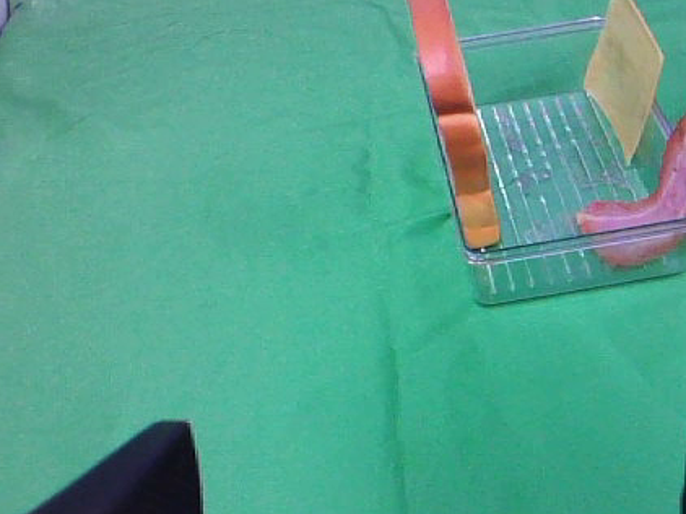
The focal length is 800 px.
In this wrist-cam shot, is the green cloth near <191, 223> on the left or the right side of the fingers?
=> left
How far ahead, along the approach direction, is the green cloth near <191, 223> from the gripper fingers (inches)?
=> 15.1 inches
